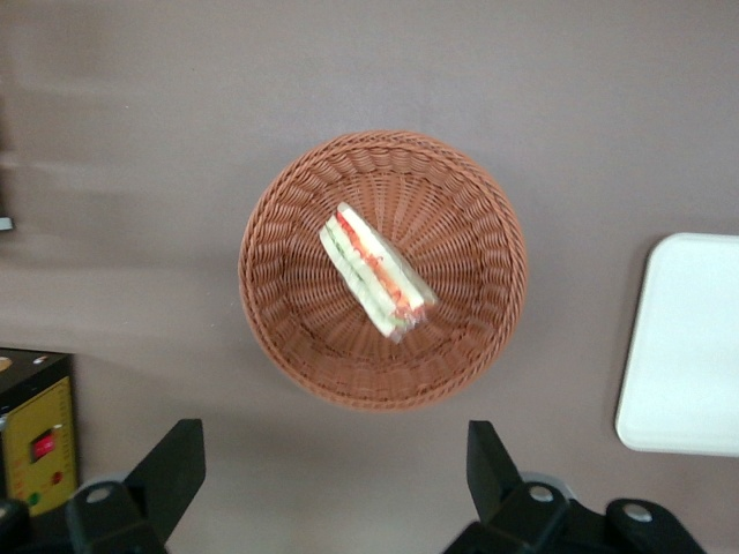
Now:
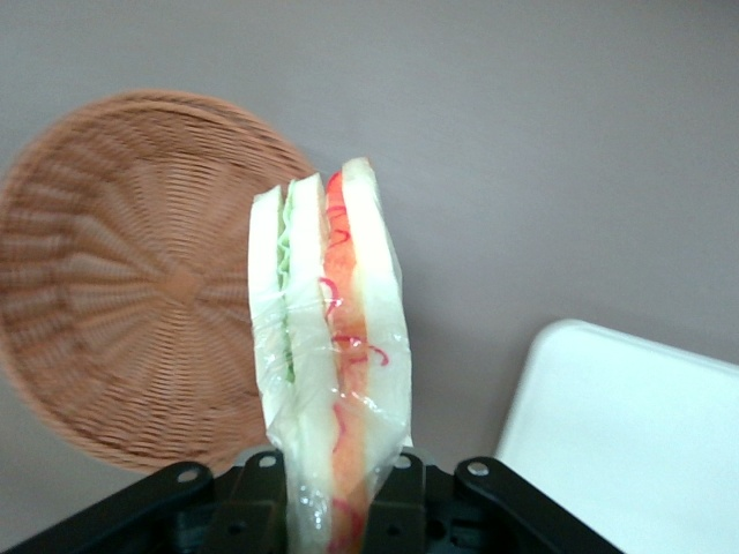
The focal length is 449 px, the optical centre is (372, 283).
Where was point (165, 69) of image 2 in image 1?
[328, 108]
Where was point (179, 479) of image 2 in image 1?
on the gripper
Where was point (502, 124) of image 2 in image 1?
[604, 93]
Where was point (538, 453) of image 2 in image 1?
[663, 336]
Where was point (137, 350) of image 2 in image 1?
[353, 328]
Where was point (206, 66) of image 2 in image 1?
[360, 98]
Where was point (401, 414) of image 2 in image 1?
moved
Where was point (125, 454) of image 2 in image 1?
[374, 401]
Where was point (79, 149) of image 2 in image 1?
[292, 189]
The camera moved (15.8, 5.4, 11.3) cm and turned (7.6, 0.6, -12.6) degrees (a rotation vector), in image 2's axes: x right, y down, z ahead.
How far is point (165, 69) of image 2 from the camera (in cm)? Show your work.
Same point in image 1: (328, 108)
Lens distortion: small
Corrected for the turn = (328, 108) rotated by (-7.6, -0.6, 12.6) degrees = (357, 168)
Parallax in x = 357 − 165 = 192 px
Pixels from centre = 357 − 372 = -15 px
Depth = (focal length × move right − pixels from centre × move ahead) ÷ parallax = (449 × 15.8 − (-15) × 11.3) ÷ 192 = (7094.2 − (-169.5)) ÷ 192 = 7263.7 ÷ 192 = 37.8 cm
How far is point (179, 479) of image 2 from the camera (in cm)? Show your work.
Same point in image 1: it moves with the camera, so can't triangulate
Depth by eye ≈ 10.8 cm
